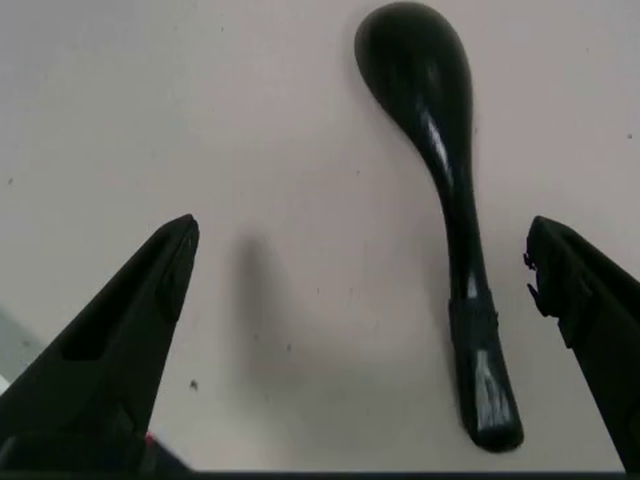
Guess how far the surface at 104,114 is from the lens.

0.172 m

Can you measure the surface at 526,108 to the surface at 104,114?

0.171 m

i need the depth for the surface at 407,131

0.156 m

